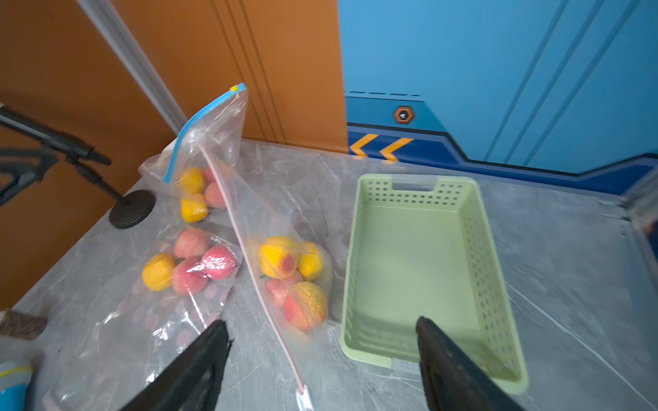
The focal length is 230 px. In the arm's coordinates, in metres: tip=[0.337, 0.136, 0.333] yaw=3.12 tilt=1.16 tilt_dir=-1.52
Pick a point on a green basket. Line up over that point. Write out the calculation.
Green basket: pixel (423, 267)
Where the gripper would land: (357, 384)
Error right in the picture ≈ 0.134 m
Error up in the picture ≈ 0.159 m
Picture right, in the arm's axes = (cos(yaw), sin(yaw)) = (cos(3.12), sin(3.12)) = (-1.000, 0.022)
Picture up, in the arm's axes = (-sin(yaw), cos(yaw)) = (-0.022, -1.000)
Move = error right × picture right + error up × picture up = 0.134 × (-1.000, 0.022) + 0.159 × (-0.022, -1.000) = (-0.137, -0.156) m
Goal = tip + move = (0.337, 0.136) + (-0.137, -0.156) = (0.200, -0.020) m
Length of the move = √((-0.137)² + (-0.156)²) = 0.208 m
Lined up before the move (within 0.02 m)? 0.208 ≥ 0.02, so no
